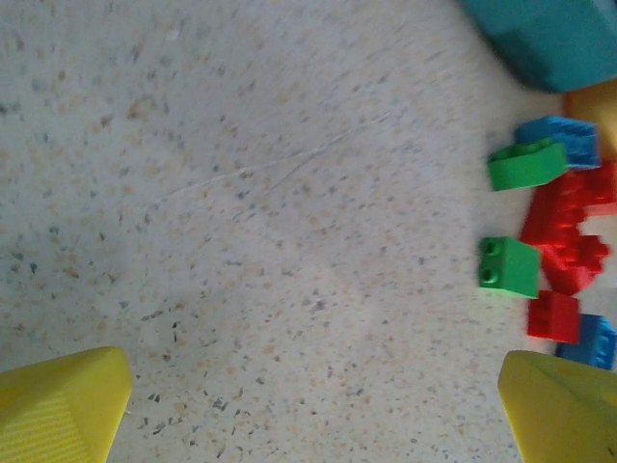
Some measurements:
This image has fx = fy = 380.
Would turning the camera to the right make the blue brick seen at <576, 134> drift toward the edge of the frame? No.
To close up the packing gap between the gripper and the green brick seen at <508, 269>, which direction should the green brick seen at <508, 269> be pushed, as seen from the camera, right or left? Left.
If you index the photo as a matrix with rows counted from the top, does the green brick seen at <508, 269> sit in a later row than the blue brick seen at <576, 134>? Yes.
